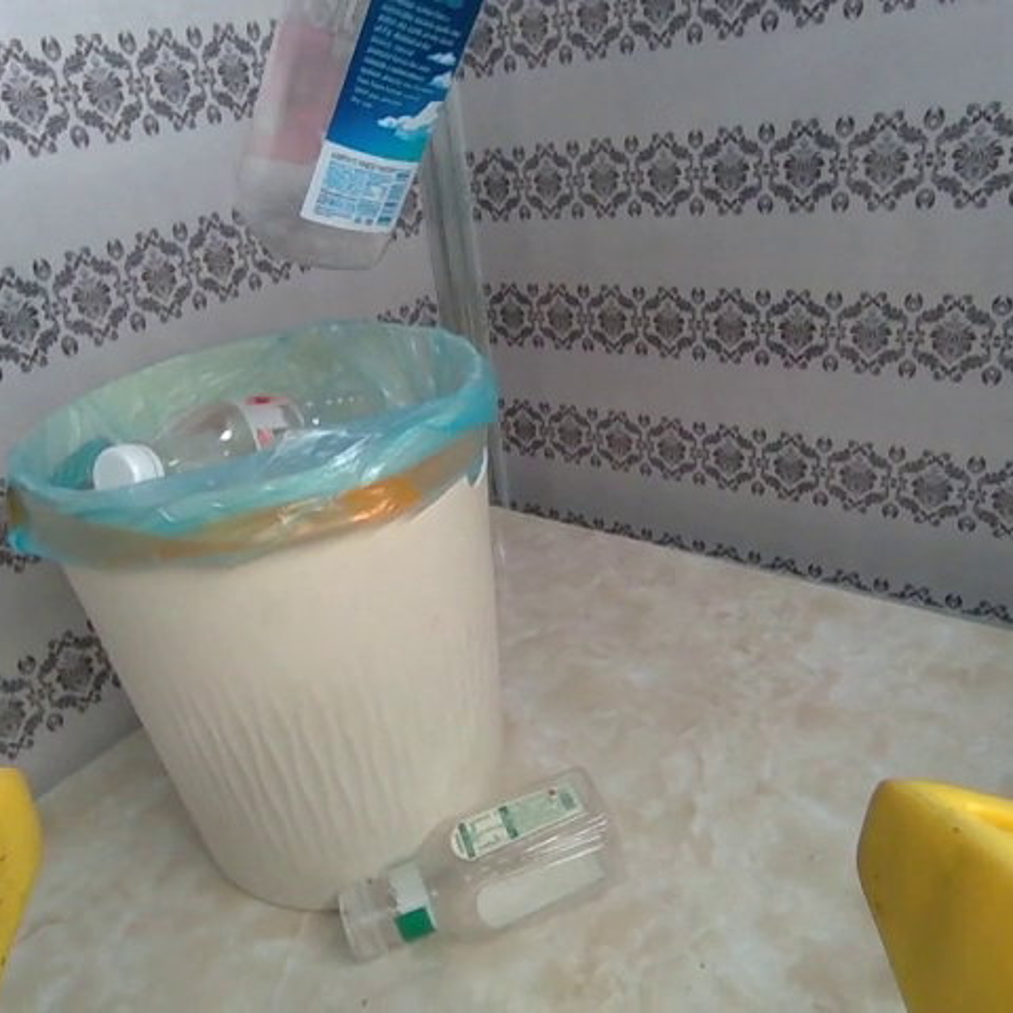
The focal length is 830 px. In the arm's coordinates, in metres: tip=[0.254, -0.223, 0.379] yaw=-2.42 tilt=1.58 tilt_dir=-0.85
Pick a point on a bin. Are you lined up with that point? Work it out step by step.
Bin: pixel (311, 699)
Going straight down, the gripper lands: below the image
Gap right in the image ≈ -0.097 m
Gap up in the image ≈ 0.276 m
Image right, in the arm's axes = (cos(yaw), sin(yaw)) = (cos(-2.42), sin(-2.42)) = (-0.751, -0.661)
Image up, in the arm's axes = (-sin(yaw), cos(yaw)) = (0.661, -0.751)
Move = gap right · image right + gap up · image up = -0.097 · (-0.751, -0.661) + 0.276 · (0.661, -0.751) = (0.255, -0.143) m
Goal = tip + move = (0.254, -0.223) + (0.255, -0.143) = (0.509, -0.366) m
Distance to move = √(0.255² + (-0.143)²) = 0.292 m
Lined up (within 0.02 m)? 0.292 ≥ 0.02, so no
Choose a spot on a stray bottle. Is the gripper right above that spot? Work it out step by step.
Stray bottle: pixel (478, 866)
Going straight down, the gripper lands: below the image
Gap right in the image ≈ -0.024 m
Gap up in the image ≈ 0.265 m
Image right, in the arm's axes = (cos(yaw), sin(yaw)) = (cos(-2.42), sin(-2.42)) = (-0.751, -0.661)
Image up, in the arm's axes = (-sin(yaw), cos(yaw)) = (0.661, -0.751)
Move = gap right · image right + gap up · image up = -0.024 · (-0.751, -0.661) + 0.265 · (0.661, -0.751) = (0.193, -0.183) m
Goal = tip + move = (0.254, -0.223) + (0.193, -0.183) = (0.447, -0.406) m
Distance to move = √(0.193² + (-0.183)²) = 0.266 m
Lined up (within 0.02 m)? 0.266 ≥ 0.02, so no
